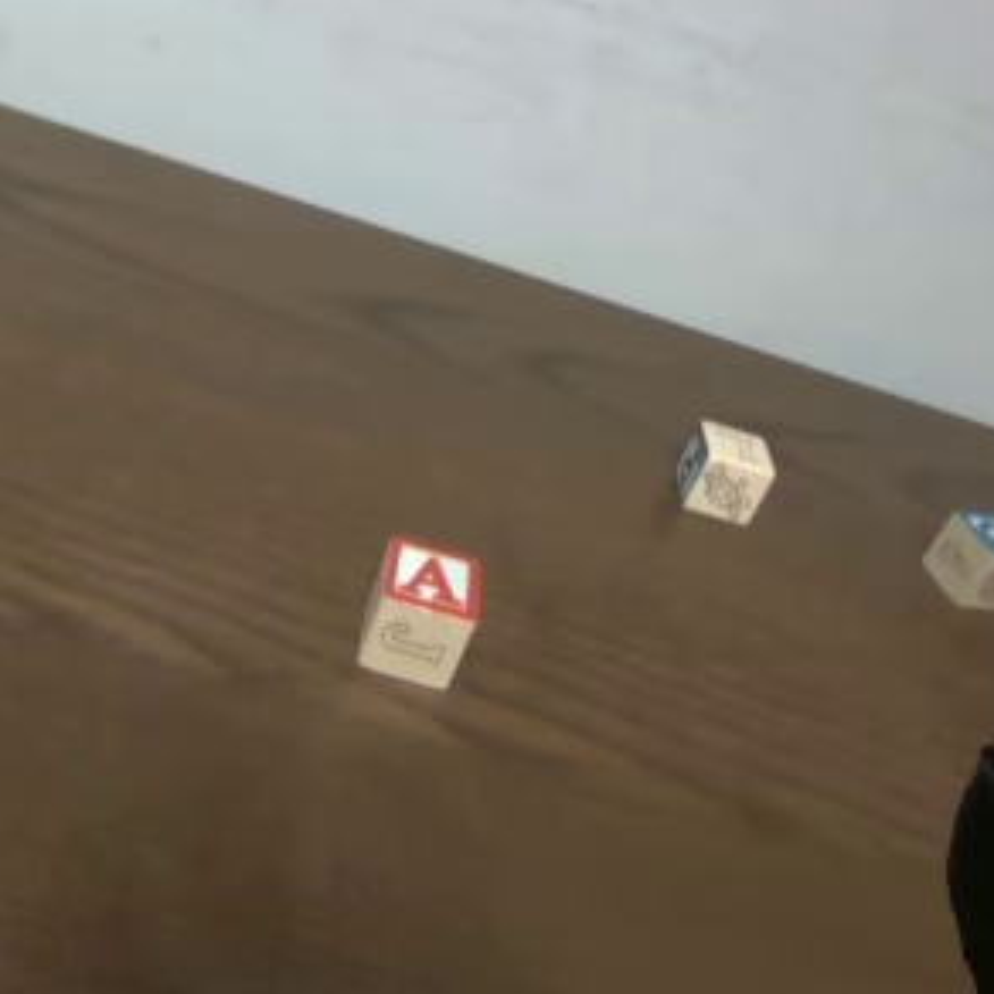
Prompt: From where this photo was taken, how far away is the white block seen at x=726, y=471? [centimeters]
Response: 45.7 cm

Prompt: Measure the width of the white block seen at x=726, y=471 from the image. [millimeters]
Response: 36 mm

